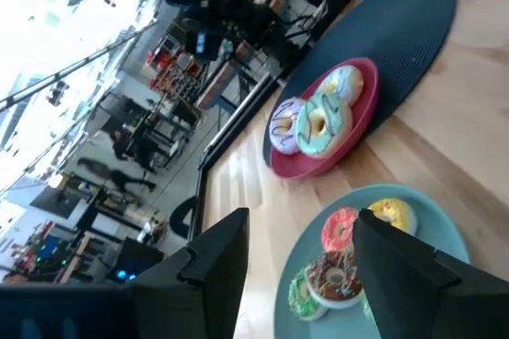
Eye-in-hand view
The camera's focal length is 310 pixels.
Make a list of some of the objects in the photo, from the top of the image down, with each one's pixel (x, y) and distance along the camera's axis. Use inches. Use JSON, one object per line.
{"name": "black placemat", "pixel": [402, 38], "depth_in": 16.2}
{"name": "cream frosted donut", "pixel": [347, 81], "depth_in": 15.8}
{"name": "cream frosted donut", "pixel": [324, 121], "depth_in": 14.9}
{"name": "cream frosted donut", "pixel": [282, 126], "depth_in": 18.7}
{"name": "red plate", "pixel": [299, 166], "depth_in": 17.0}
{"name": "cream frosted donut", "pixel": [395, 211], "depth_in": 9.7}
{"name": "teal plate", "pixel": [435, 228], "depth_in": 9.0}
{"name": "pink frosted donut", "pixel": [336, 233], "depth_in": 11.4}
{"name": "chocolate frosted donut", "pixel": [333, 281], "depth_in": 9.8}
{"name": "cream frosted donut", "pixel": [301, 302], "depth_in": 11.0}

